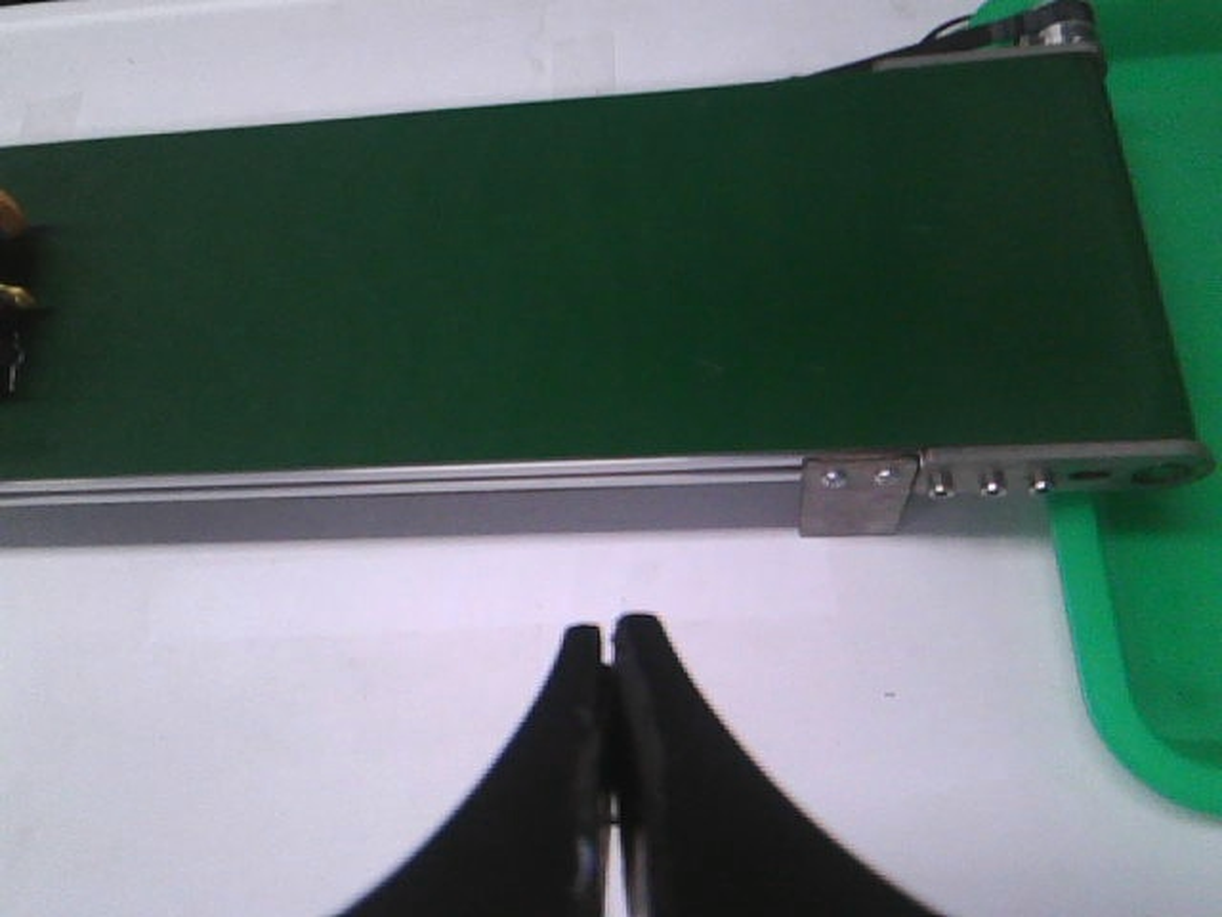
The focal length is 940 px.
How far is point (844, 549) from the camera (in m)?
0.340
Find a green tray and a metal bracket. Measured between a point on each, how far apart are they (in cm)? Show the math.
Green tray: pixel (1138, 554), depth ≈ 32.2 cm
Metal bracket: pixel (854, 495), depth ≈ 30.4 cm
Offset in the image plane ≈ 10.3 cm
Depth offset = 32.2 - 30.4 = 1.8 cm
Distance = sqrt(offset in the image plane^2 + depth offset^2) = sqrt(10.3^2 + 1.8^2) = 10.5 cm
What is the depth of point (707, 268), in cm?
31.4
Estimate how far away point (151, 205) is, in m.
0.358
